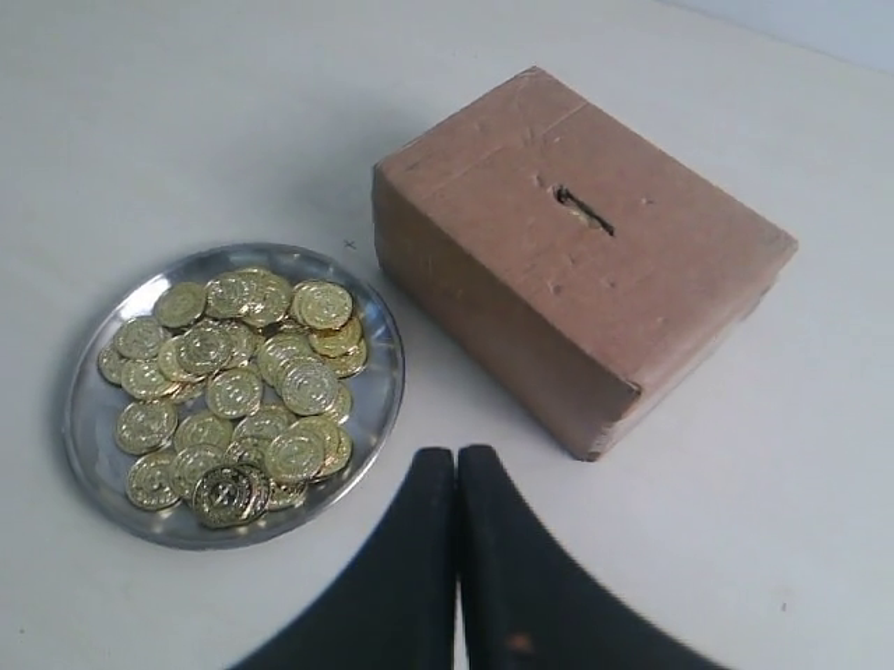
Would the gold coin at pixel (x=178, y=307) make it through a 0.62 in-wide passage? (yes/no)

no

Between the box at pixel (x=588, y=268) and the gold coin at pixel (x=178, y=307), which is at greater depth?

gold coin

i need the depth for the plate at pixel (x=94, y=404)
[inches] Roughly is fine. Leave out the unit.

16

